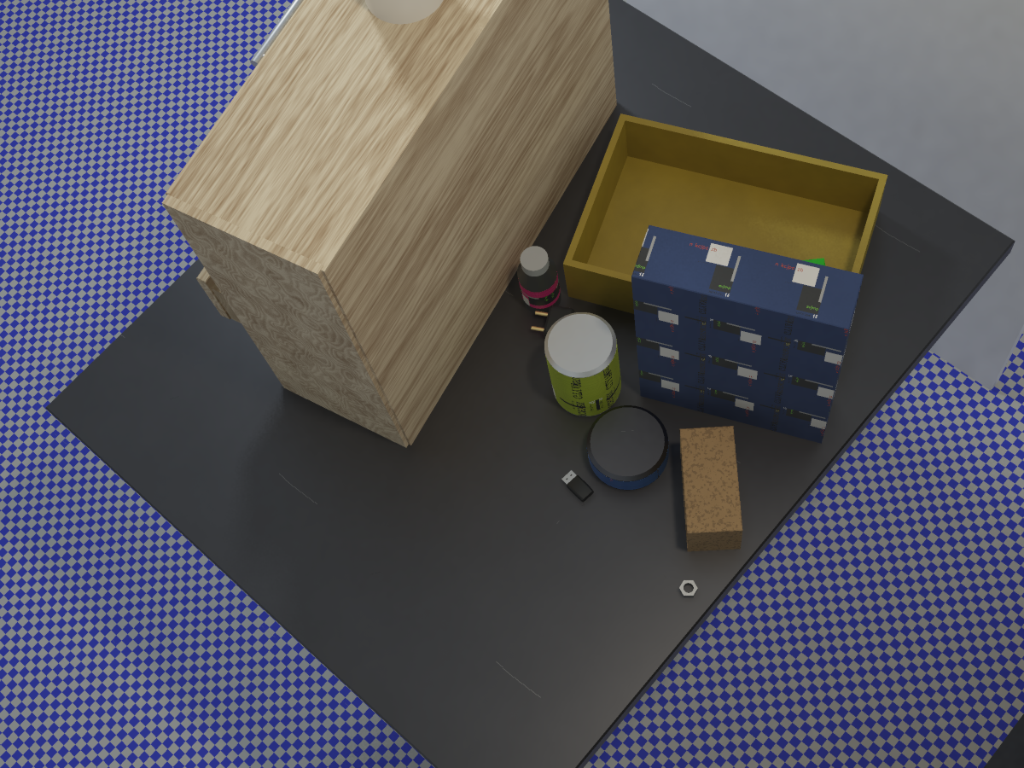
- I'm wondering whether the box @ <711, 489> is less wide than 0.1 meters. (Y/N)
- Y
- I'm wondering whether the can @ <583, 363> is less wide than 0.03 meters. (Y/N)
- N
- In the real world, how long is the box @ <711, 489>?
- roughly 0.12 meters
